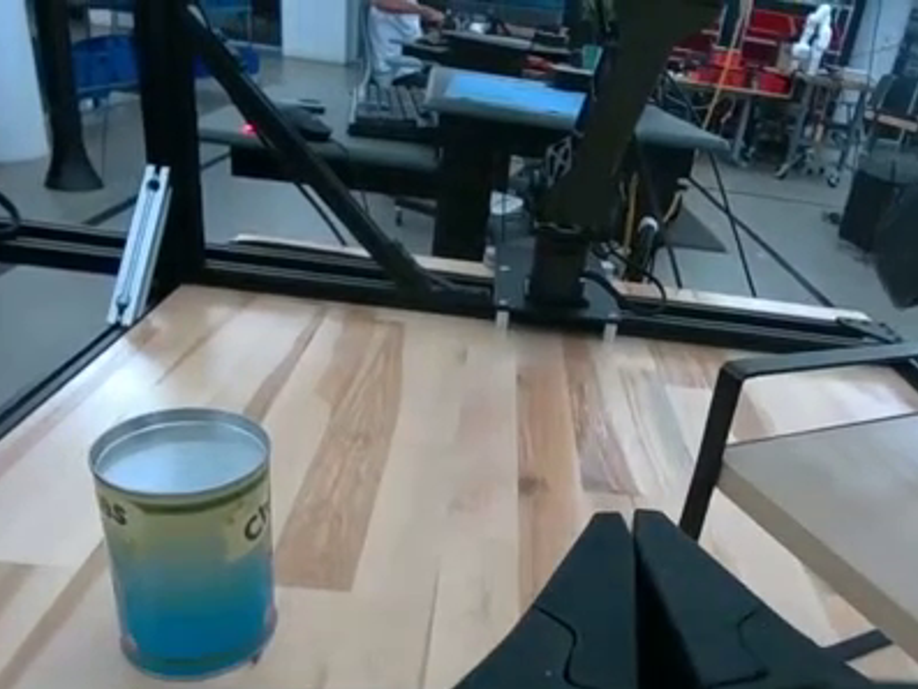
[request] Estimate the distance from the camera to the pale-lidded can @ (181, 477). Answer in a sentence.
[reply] Along the camera's viewing axis, the pale-lidded can @ (181, 477) is 28.7 cm out.
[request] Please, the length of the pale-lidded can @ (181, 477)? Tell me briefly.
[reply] End to end, the pale-lidded can @ (181, 477) spans about 11.3 cm.
